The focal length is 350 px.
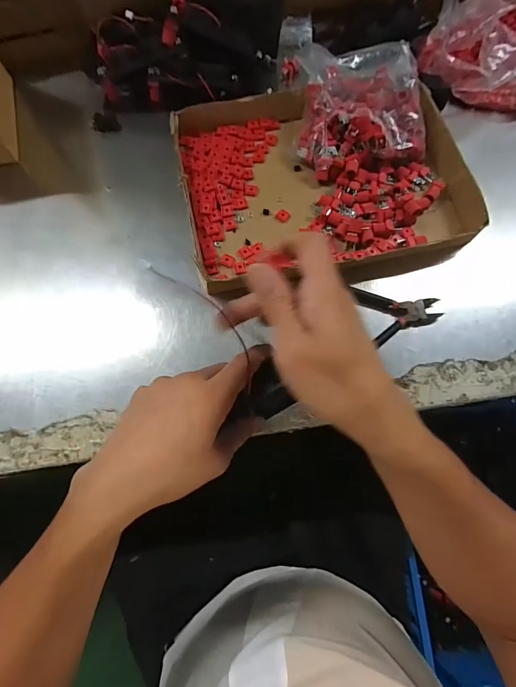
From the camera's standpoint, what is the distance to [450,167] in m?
0.407

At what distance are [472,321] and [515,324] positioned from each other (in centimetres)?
4.5

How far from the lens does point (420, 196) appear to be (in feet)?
1.355

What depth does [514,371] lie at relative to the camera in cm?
35.8

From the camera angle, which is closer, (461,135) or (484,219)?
(484,219)

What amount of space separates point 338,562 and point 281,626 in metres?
0.185

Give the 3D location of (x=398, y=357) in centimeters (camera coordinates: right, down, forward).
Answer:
(14.3, 1.4, 36.0)

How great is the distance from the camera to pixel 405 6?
1.530 feet

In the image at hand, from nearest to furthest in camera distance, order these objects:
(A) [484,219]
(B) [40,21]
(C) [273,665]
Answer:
(C) [273,665], (A) [484,219], (B) [40,21]

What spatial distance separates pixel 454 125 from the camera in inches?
18.70

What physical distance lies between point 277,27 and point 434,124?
9.41 inches

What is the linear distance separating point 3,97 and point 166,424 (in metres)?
0.479

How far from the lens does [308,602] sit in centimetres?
36.0

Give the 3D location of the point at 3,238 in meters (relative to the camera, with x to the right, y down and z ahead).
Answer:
(-0.278, -0.115, 0.386)

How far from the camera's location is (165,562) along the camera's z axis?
0.498 metres

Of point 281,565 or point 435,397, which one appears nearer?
point 435,397

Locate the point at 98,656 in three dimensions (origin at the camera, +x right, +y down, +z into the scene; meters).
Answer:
(-0.466, 0.915, 1.029)

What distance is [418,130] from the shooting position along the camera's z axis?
1.313ft

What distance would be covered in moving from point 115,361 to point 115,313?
0.177 feet

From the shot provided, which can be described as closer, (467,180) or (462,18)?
(467,180)

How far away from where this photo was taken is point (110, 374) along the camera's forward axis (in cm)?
35.4

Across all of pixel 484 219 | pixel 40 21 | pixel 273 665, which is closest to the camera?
pixel 273 665

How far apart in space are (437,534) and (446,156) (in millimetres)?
397
